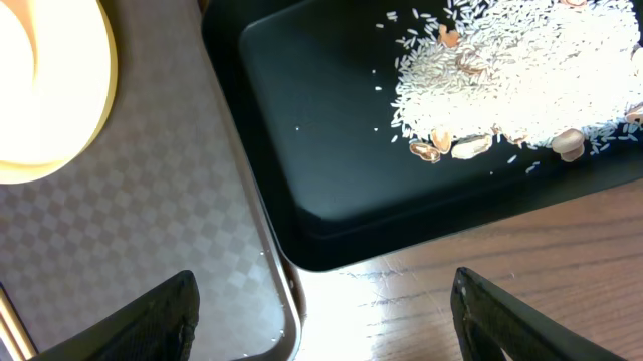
end effector to the black tray near 360,201 axial ... 14 centimeters
the black tray near 360,201 horizontal side vs hand ... right
